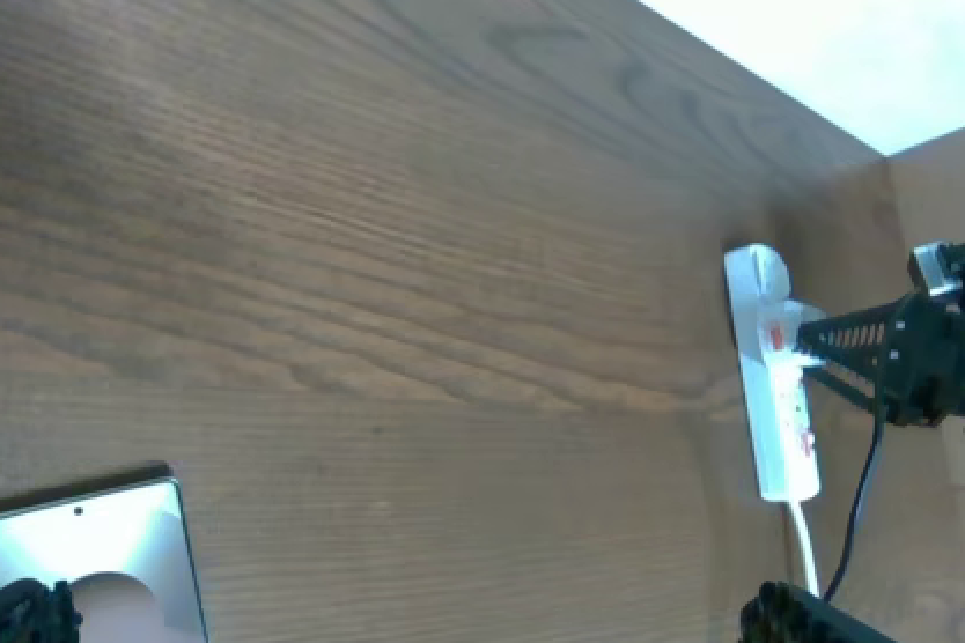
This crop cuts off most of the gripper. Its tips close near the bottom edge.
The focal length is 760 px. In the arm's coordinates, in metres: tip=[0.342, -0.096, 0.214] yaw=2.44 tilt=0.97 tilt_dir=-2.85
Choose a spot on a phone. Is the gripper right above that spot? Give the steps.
Phone: at (98, 540)
Going straight down, the gripper lands at: (12, 600)
Error right in the image ≈ 0.024 m
Error up in the image ≈ 0.021 m
Image right, in the arm's axes = (cos(yaw), sin(yaw)) = (cos(2.44), sin(2.44)) = (-0.764, 0.645)
Image up, in the arm's axes = (-sin(yaw), cos(yaw)) = (-0.645, -0.764)
Move = error right · image right + error up · image up = 0.024 · (-0.764, 0.645) + 0.021 · (-0.645, -0.764) = (-0.032, -0.001) m
New position = tip + move = (0.342, -0.096) + (-0.032, -0.001) = (0.310, -0.097) m
Length of the move = √((-0.032)² + (-0.001)²) = 0.032 m
Lined up (within 0.02 m)? 0.032 ≥ 0.02, so no
